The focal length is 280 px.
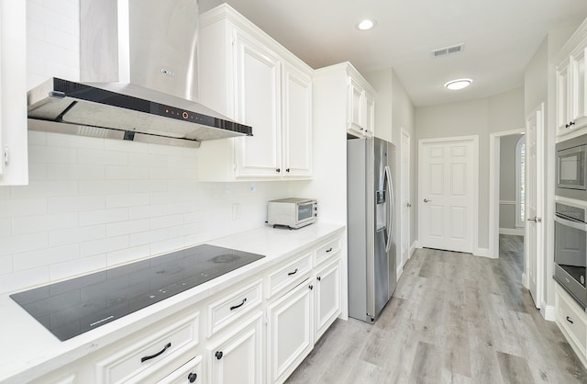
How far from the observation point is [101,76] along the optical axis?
4.25 ft

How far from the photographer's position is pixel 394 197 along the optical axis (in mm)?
3510

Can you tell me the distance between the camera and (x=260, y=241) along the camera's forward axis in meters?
2.03

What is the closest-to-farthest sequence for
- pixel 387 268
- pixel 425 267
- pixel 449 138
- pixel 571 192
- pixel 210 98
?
1. pixel 210 98
2. pixel 571 192
3. pixel 387 268
4. pixel 425 267
5. pixel 449 138

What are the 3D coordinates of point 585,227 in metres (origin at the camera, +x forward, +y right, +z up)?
(1.95, 2.05, -0.25)

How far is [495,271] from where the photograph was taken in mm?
4074

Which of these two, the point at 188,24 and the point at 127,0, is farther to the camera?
the point at 188,24

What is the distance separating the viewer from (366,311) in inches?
104

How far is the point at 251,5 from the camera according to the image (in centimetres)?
228

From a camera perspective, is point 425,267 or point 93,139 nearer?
point 93,139

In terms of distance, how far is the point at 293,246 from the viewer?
1867mm

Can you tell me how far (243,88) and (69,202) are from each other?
3.88ft

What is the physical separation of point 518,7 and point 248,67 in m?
2.34

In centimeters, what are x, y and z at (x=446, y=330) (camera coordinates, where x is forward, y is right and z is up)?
(252, 138, -125)

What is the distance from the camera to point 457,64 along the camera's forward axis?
11.5 ft

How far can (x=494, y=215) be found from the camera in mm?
4688

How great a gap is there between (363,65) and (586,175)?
2.45 meters

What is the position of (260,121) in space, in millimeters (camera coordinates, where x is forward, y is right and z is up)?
(2057, -240, 517)

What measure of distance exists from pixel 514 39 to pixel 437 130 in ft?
8.01

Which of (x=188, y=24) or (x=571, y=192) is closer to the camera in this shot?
(x=188, y=24)

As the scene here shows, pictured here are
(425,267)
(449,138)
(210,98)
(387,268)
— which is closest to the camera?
(210,98)

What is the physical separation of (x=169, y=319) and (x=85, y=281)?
20.2 inches

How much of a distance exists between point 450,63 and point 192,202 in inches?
138
